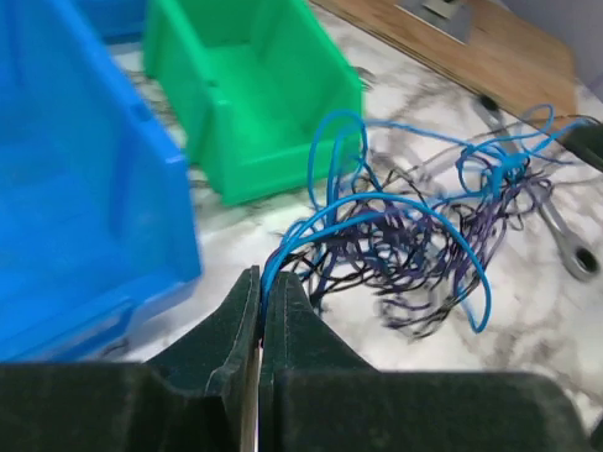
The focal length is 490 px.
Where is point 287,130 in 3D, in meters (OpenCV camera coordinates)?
(-0.012, -0.081, 0.410)

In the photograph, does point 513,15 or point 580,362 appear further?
point 513,15

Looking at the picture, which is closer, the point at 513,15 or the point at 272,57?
the point at 272,57

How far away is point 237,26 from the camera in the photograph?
423 millimetres

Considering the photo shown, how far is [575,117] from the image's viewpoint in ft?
1.973

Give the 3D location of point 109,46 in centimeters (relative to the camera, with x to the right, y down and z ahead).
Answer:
(-15.6, -14.6, 38.7)

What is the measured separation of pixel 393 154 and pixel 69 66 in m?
0.290

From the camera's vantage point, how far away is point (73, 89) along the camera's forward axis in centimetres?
26.0

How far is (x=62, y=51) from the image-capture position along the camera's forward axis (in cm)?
25.2

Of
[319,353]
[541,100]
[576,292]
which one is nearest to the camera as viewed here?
[319,353]

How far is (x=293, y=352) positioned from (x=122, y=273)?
0.233 m

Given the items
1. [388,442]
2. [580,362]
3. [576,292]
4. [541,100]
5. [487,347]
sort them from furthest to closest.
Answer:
[541,100], [576,292], [580,362], [487,347], [388,442]

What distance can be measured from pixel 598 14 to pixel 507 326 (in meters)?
0.535

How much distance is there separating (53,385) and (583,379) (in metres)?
0.453

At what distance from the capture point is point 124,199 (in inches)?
10.38

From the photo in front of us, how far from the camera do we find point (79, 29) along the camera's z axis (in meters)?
0.235

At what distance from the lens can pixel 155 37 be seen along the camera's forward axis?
347 mm

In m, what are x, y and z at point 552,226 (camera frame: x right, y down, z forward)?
(0.248, 0.001, 0.480)

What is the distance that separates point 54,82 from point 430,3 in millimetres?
463

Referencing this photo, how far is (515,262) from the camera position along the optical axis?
1.437 feet

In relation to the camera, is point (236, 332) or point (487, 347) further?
point (487, 347)

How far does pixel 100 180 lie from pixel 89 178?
0.019m

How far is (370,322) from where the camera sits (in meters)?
0.345
